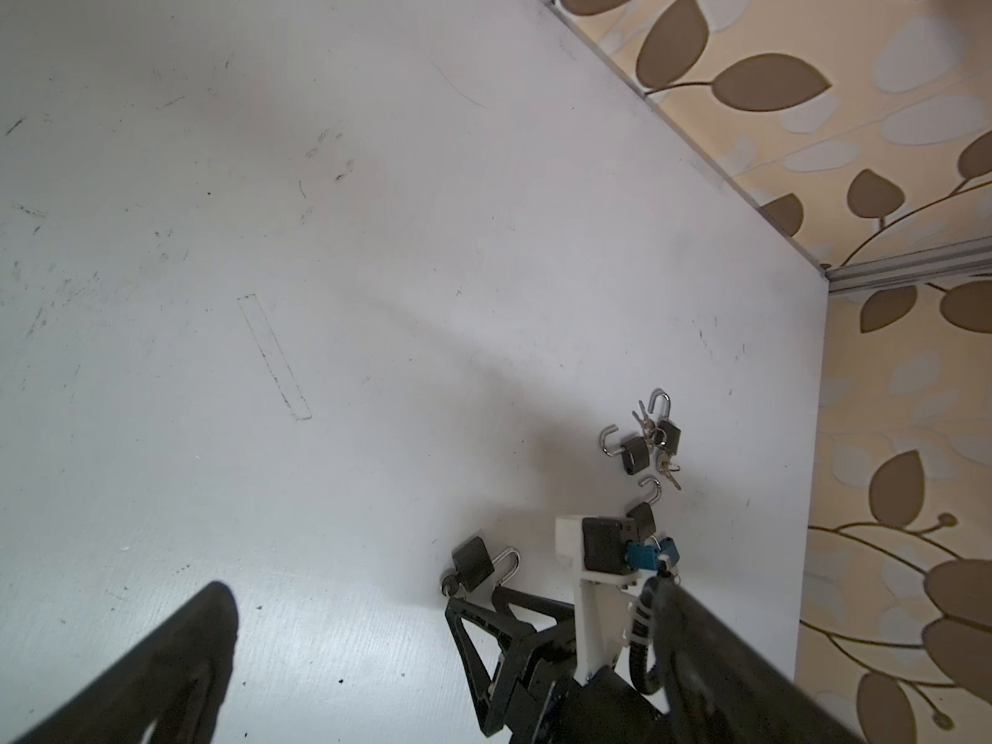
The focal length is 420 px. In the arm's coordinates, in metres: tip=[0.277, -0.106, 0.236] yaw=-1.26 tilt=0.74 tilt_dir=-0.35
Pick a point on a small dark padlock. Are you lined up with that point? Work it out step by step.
Small dark padlock: at (635, 447)
Going straight down, the gripper lands at: (280, 479)
Error right in the image ≈ 0.353 m
Error up in the image ≈ 0.008 m
Image right, in the arm's axes = (cos(yaw), sin(yaw)) = (cos(-1.26), sin(-1.26)) = (0.306, -0.952)
Image up, in the arm's axes = (-sin(yaw), cos(yaw)) = (0.952, 0.306)
Move = error right × image right + error up × image up = 0.353 × (0.306, -0.952) + 0.008 × (0.952, 0.306) = (0.116, -0.334) m
Goal = tip + move = (0.277, -0.106) + (0.116, -0.334) = (0.393, -0.440) m
Distance to move = √(0.116² + (-0.334)²) = 0.354 m
Lined up (within 0.02 m)? 0.354 ≥ 0.02, so no
